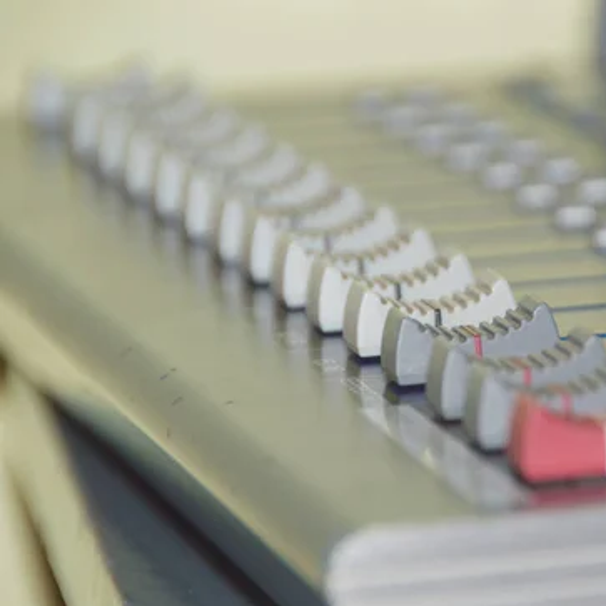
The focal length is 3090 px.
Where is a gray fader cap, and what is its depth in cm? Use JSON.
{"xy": [484, 344], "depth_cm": 41.5}
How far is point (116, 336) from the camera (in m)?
0.482
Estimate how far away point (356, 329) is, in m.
0.446
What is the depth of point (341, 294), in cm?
46.1
